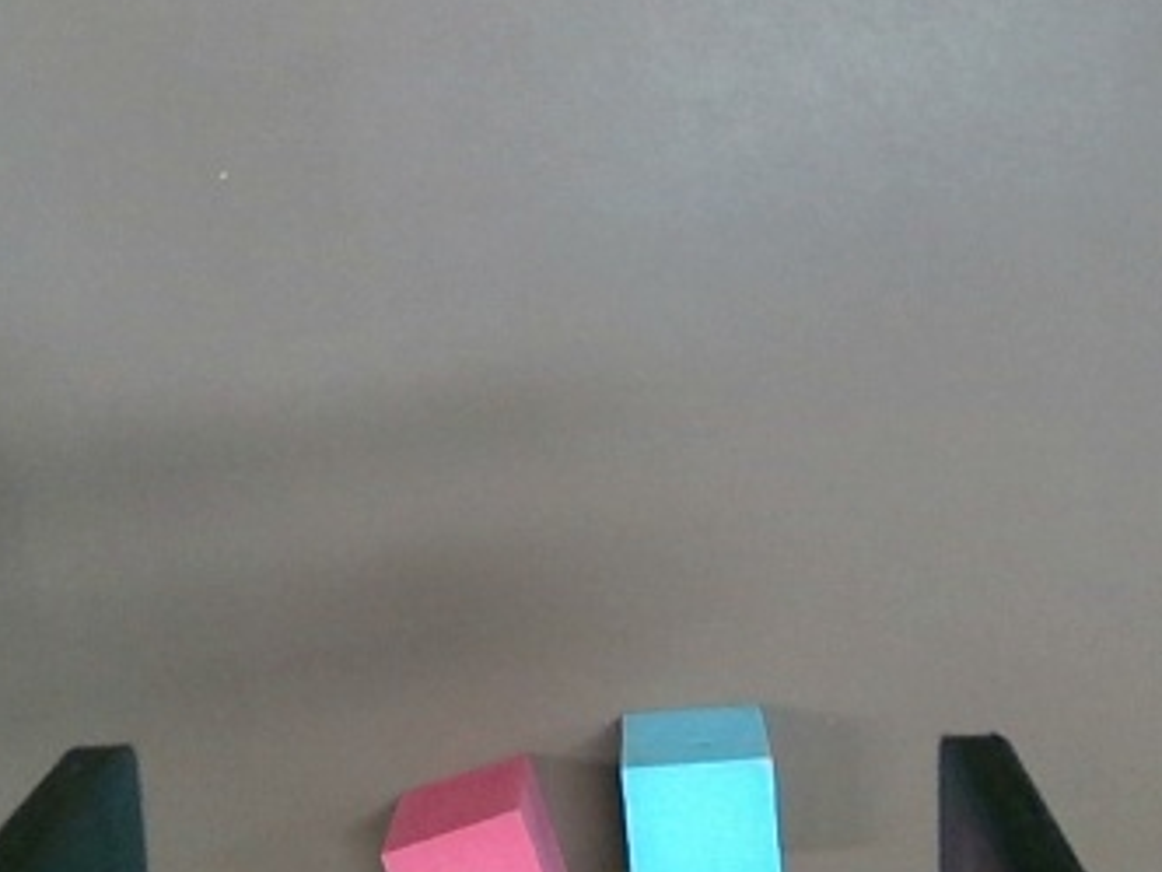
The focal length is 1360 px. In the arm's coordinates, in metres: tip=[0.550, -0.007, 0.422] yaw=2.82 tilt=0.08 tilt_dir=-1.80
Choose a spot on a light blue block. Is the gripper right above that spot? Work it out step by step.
Light blue block: at (691, 765)
Spot straight below the gripper: (608, 362)
Offset right in the picture ≈ 0.033 m
Offset up in the picture ≈ -0.159 m
Picture right, in the arm's axes = (cos(yaw), sin(yaw)) = (cos(2.82), sin(2.82)) = (-0.949, 0.316)
Picture up, in the arm's axes = (-sin(yaw), cos(yaw)) = (-0.316, -0.949)
Move = offset right × picture right + offset up × picture up = 0.033 × (-0.949, 0.316) + (-0.159) × (-0.316, -0.949) = (0.019, 0.161) m
Goal = tip + move = (0.550, -0.007) + (0.019, 0.161) = (0.569, 0.154) m
Distance to move = √(0.019² + 0.161²) = 0.162 m
Lined up (within 0.02 m)? 0.162 ≥ 0.02, so no
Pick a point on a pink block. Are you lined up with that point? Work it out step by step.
Pink block: at (474, 863)
Spot straight below the gripper: (608, 362)
Offset right in the picture ≈ -0.055 m
Offset up in the picture ≈ -0.196 m
Picture right, in the arm's axes = (cos(yaw), sin(yaw)) = (cos(2.82), sin(2.82)) = (-0.949, 0.316)
Picture up, in the arm's axes = (-sin(yaw), cos(yaw)) = (-0.316, -0.949)
Move = offset right × picture right + offset up × picture up = -0.055 × (-0.949, 0.316) + (-0.196) × (-0.316, -0.949) = (0.114, 0.169) m
Goal = tip + move = (0.550, -0.007) + (0.114, 0.169) = (0.664, 0.162) m
Distance to move = √(0.114² + 0.169²) = 0.204 m
Lined up (within 0.02 m)? 0.204 ≥ 0.02, so no
